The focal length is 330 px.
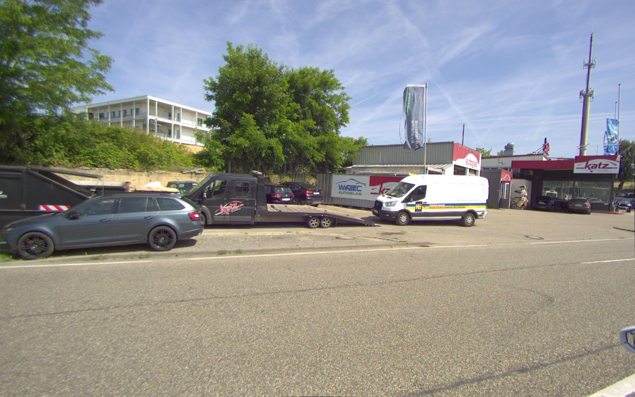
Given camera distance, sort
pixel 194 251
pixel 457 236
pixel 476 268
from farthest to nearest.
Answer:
pixel 457 236 > pixel 194 251 > pixel 476 268

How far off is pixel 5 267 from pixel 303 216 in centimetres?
964

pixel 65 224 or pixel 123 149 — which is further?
pixel 123 149

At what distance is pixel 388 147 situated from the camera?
27175 mm

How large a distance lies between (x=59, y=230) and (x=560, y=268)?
11831 mm

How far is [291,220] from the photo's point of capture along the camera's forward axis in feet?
49.9

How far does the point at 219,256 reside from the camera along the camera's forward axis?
8199 mm

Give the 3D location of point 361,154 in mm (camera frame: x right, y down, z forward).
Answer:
(3662, -3915, 28881)

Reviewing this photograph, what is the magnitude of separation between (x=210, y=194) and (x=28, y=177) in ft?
17.1

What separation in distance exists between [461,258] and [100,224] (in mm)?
9185

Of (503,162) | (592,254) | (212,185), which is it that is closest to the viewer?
(592,254)

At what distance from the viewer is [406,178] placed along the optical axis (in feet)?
54.0

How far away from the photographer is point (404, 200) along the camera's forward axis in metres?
15.8

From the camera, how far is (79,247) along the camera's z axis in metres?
8.73

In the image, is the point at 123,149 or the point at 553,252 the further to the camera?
the point at 123,149

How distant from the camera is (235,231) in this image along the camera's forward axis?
38.6 ft

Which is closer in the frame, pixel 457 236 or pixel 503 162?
pixel 457 236

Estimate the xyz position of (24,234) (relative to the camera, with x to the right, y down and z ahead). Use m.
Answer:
(-6.83, 0.74, 7.53)

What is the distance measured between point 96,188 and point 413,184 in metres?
13.4

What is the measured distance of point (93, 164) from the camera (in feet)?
52.9

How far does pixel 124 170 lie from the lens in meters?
16.6

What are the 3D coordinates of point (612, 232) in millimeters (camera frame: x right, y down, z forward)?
(15461, 1604, 17230)

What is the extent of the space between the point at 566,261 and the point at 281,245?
25.0 feet
